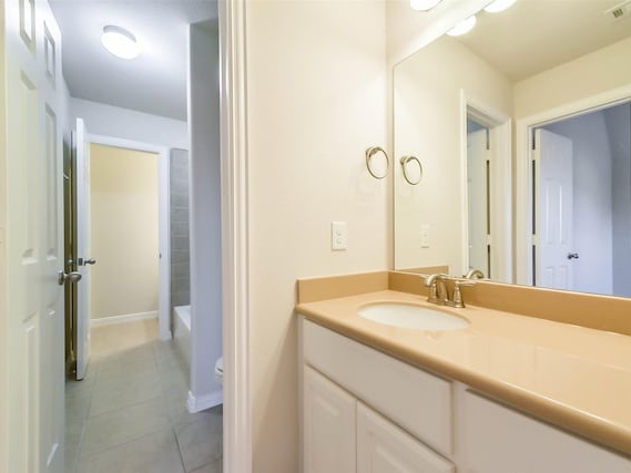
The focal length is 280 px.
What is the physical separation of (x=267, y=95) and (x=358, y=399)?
1.03 meters

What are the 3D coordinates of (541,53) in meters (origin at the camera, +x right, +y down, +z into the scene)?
(0.77, -0.62, 0.90)

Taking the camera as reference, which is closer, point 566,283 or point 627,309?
point 627,309

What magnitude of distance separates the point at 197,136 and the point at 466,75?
149 cm

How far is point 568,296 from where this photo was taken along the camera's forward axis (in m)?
0.78

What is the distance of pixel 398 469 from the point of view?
0.64 metres

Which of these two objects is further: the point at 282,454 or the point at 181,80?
the point at 181,80

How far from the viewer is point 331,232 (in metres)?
1.15

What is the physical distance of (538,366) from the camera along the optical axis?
1.69ft

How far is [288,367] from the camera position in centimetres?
106

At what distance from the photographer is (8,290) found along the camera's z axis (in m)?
0.76

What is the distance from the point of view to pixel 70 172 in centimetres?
216

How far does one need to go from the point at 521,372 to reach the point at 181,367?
2.51 metres

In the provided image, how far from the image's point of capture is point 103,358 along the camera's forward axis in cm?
252

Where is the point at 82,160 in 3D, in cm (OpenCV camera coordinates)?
(-167, -55, 211)

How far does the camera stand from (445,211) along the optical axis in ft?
4.05

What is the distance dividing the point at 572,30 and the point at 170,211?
320 centimetres

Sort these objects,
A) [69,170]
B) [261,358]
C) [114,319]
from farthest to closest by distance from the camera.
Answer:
[114,319] > [69,170] > [261,358]

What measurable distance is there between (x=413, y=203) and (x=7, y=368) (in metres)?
1.45

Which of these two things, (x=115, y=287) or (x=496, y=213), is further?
(x=115, y=287)

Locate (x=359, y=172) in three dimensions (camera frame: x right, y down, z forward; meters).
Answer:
(0.20, -0.29, 1.23)

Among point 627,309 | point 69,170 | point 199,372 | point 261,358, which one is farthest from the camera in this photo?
point 69,170

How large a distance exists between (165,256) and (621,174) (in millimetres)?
3308
